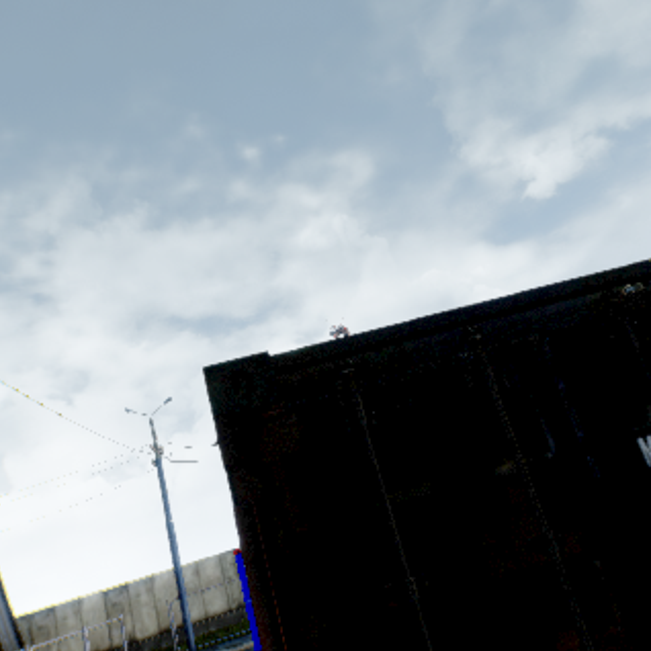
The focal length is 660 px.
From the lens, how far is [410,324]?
102 inches

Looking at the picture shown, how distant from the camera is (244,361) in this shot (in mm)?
2432

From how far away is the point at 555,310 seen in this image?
264cm

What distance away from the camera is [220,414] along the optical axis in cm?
237

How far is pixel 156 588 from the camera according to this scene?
1420 inches

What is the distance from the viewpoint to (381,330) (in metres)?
2.58
